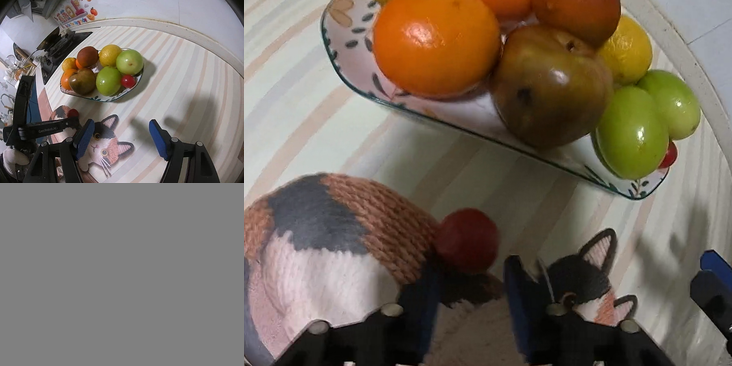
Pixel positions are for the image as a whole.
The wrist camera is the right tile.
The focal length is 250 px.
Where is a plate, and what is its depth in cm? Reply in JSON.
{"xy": [336, 17], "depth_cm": 10.3}
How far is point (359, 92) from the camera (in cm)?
10.0
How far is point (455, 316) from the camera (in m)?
0.128
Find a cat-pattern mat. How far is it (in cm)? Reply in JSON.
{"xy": [318, 246], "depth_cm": 11.3}
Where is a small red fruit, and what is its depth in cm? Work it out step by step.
Position in the image: (466, 245)
Edges: (438, 224), (497, 255)
Size in the image = sqrt((497 - 438)**2 + (255 - 224)**2) = 67 px
Physical size ~ 3.2 cm
Depth = focal length * physical size / size in the image = 250 * 3.2 / 67 = 11.9 cm
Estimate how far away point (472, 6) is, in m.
0.090
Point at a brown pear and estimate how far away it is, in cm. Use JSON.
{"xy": [550, 88], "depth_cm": 8.9}
